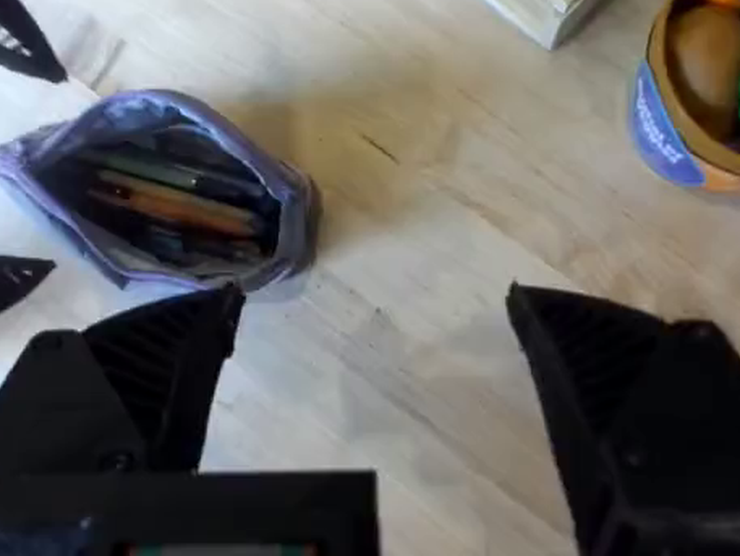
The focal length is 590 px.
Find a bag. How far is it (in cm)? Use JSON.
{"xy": [177, 206], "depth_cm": 39.3}
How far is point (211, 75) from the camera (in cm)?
44.3
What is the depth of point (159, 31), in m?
0.452
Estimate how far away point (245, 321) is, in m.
0.421
